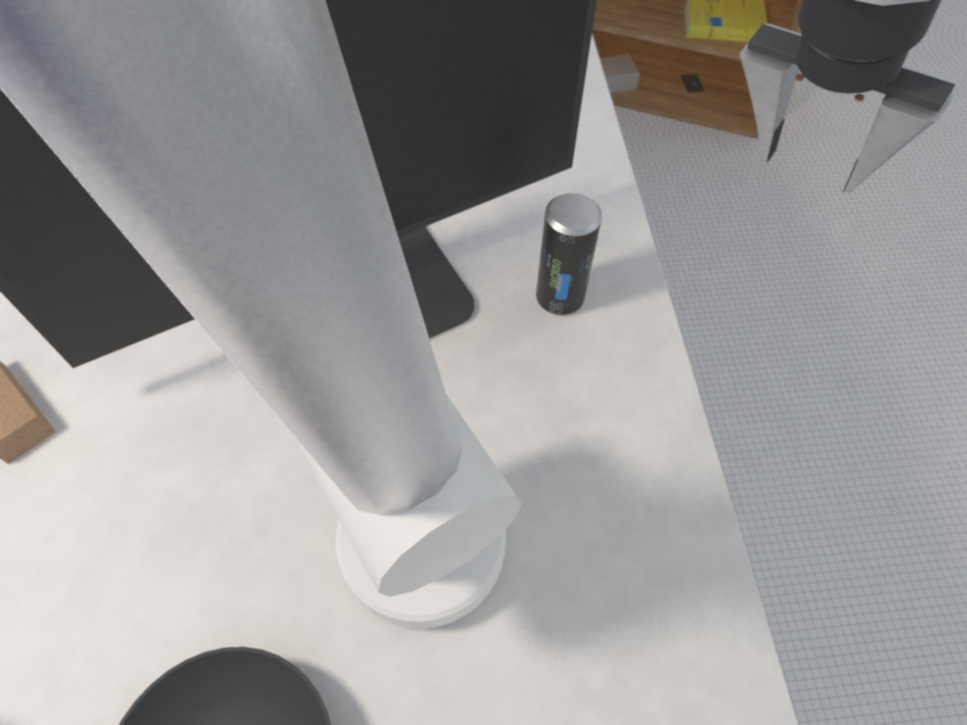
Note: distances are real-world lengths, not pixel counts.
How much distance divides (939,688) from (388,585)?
1294mm

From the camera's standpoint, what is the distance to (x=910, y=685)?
50.35 inches

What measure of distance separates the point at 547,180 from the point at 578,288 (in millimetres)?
208

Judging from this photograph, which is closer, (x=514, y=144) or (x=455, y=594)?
(x=455, y=594)

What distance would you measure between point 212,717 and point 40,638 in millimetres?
165

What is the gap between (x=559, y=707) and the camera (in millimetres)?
554

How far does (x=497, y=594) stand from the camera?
0.599 m

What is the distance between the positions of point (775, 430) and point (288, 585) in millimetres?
1246

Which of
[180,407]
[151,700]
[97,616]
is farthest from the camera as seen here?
[180,407]

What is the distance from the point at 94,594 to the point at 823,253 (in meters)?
1.783

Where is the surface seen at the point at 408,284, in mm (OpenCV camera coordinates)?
(-31, -31, 285)

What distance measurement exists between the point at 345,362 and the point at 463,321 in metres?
0.478

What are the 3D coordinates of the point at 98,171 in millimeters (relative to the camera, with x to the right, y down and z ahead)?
(-95, -47, 174)

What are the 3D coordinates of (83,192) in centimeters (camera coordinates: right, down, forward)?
(-28.8, -12.3, 50.6)

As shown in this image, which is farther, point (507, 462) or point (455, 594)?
point (507, 462)

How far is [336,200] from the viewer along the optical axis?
0.685 feet

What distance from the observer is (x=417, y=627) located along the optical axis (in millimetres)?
577

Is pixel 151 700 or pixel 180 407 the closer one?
pixel 151 700

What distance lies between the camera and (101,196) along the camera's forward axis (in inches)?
7.32

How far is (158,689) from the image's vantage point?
527 millimetres

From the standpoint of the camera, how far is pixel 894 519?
56.78 inches

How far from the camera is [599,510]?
2.096ft

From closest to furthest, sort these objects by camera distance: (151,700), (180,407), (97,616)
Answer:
(151,700)
(97,616)
(180,407)
